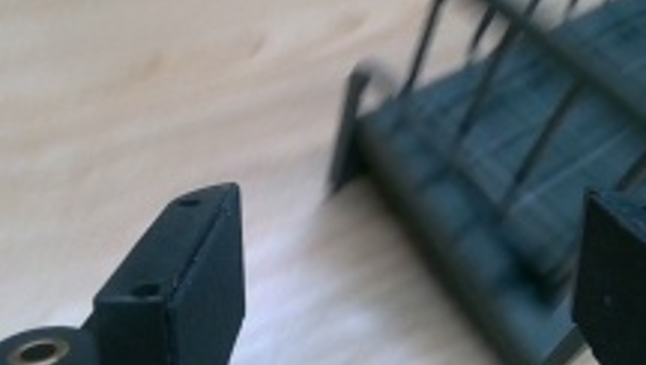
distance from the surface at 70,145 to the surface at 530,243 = 14.9 centimetres
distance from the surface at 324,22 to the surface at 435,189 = 11.1 centimetres
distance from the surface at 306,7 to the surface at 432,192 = 12.1 centimetres
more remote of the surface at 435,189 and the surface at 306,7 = The surface at 306,7
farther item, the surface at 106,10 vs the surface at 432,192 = The surface at 106,10
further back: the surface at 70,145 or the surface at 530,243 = The surface at 70,145
